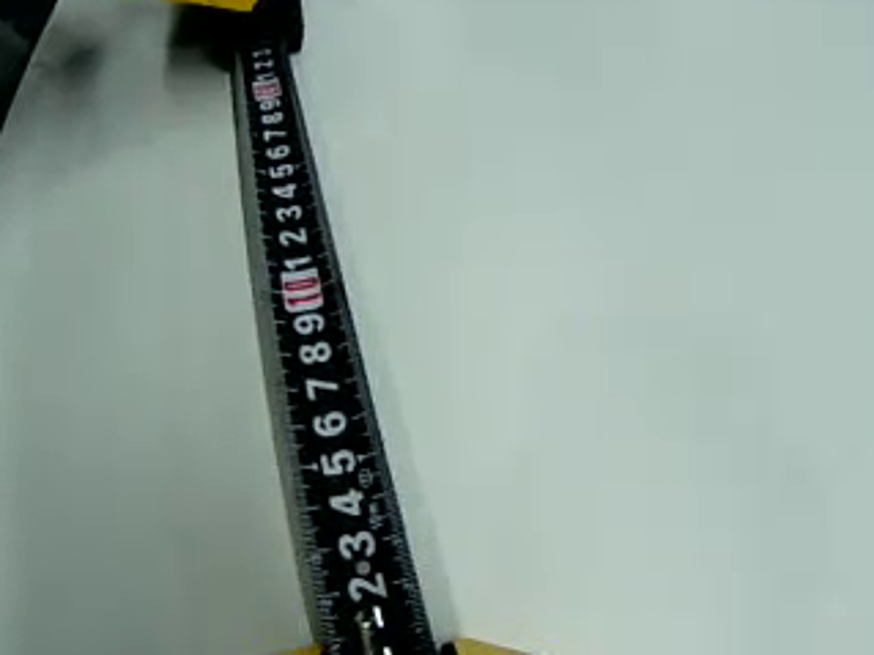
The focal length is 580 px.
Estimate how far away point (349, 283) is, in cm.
17.3
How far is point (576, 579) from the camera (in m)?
0.133
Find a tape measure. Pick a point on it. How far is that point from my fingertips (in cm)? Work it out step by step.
Where the fingertips would meet: pixel (410, 638), depth ≈ 12.5 cm
Tape measure: pixel (357, 565), depth ≈ 12.2 cm
Forward = object depth − fingertip depth = 12.2 − 12.5 = -0.3 cm
Right of the fingertips ≈ -1.2 cm
Down from the fingertips ≈ -2.0 cm
Distance = √(forward² + right² + down²) = √((-0.3)² + (-1.2)² + (-2.0)²) = 2.4 cm
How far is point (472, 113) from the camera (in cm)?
20.3
